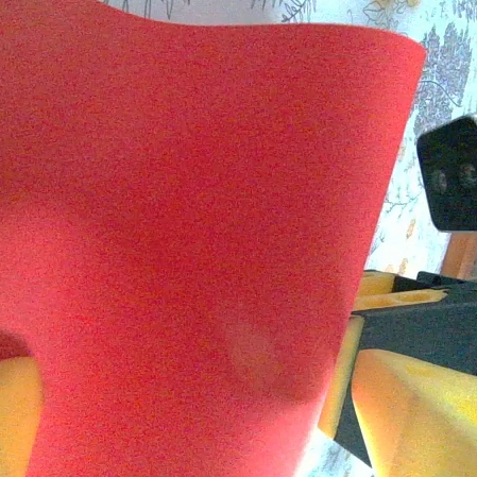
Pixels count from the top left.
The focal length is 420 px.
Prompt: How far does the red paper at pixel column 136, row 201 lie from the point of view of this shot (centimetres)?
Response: around 9.0 cm

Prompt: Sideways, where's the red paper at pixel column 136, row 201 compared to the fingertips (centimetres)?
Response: 1.3 cm left

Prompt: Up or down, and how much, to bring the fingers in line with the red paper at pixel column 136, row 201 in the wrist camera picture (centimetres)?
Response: 3.7 cm up

